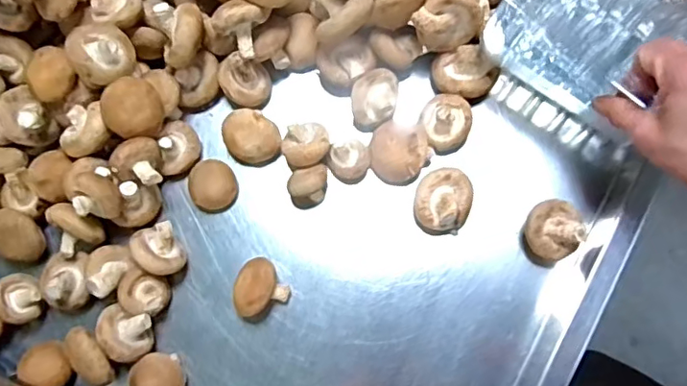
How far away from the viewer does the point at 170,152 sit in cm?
51.6

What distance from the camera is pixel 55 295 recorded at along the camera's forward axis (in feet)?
1.56

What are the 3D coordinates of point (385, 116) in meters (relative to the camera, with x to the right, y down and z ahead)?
(0.039, -0.072, 0.527)

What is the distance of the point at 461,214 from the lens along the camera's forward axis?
0.49 metres

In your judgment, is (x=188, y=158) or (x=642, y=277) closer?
(x=188, y=158)

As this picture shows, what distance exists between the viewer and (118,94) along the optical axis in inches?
18.34

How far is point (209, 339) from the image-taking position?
50.6 centimetres

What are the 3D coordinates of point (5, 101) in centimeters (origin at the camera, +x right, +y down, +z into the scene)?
(-30.6, -8.3, 50.4)

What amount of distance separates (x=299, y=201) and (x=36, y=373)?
0.882 ft

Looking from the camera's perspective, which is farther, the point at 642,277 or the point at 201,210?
the point at 642,277

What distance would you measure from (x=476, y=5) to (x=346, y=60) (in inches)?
4.90

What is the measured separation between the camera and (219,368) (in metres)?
0.50

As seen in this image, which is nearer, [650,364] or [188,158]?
[188,158]

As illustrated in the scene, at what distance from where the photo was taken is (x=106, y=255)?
0.49 meters

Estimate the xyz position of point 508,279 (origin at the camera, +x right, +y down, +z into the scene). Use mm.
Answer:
(148, 78, 500)

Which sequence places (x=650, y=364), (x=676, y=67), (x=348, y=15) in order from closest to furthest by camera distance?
(x=676, y=67) → (x=348, y=15) → (x=650, y=364)

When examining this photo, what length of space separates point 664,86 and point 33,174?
515 millimetres

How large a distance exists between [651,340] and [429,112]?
3.378 feet

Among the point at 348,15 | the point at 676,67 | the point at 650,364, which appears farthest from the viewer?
the point at 650,364

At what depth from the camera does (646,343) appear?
1.24 m

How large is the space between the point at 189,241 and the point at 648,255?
1.13 meters

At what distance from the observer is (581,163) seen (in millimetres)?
539

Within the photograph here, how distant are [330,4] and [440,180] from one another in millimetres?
184
